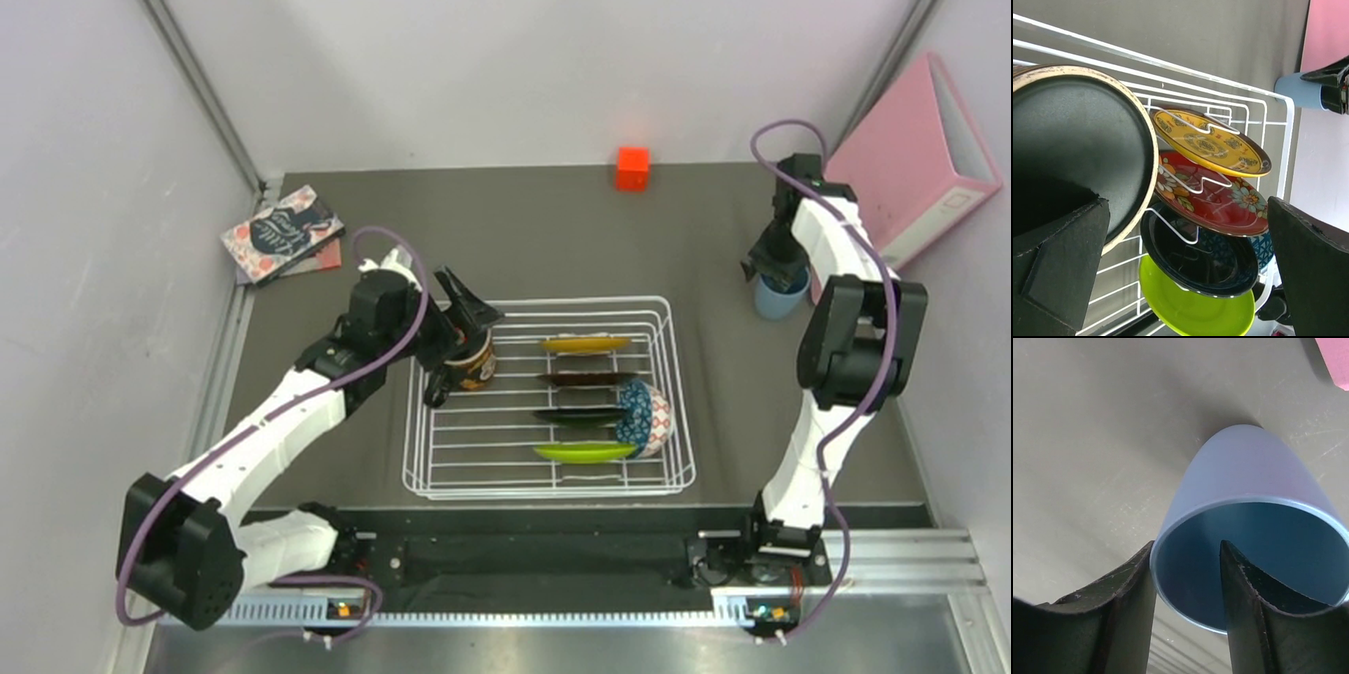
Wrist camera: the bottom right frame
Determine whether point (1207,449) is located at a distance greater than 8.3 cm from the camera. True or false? true
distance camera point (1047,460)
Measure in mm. approx. 201 mm
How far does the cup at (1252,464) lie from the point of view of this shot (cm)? approx. 11.4 cm
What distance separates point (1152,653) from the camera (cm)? approx. 30.2 cm
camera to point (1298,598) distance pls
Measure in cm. approx. 7.2 cm
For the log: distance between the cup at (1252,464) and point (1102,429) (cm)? approx. 11.5 cm
